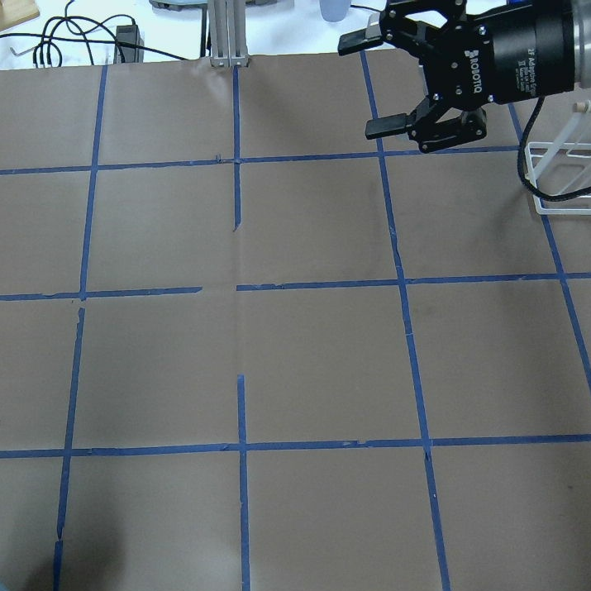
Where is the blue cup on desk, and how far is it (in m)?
(331, 10), 1.188 m
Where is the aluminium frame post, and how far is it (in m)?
(227, 18), 0.971 m
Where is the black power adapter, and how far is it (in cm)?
(129, 46), 118.1 cm
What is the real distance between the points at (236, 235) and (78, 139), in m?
0.350
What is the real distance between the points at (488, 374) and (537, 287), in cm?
16.8
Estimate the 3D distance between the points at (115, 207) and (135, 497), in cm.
45.9
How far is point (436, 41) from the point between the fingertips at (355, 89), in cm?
8.2
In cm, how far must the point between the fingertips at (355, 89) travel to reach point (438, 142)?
9.1
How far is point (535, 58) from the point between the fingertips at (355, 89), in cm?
14.8
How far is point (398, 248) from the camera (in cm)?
89.9
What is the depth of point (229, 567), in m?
0.720
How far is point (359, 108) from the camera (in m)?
1.010
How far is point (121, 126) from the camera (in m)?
1.033
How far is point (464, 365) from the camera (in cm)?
81.4
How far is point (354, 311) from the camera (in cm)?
86.2
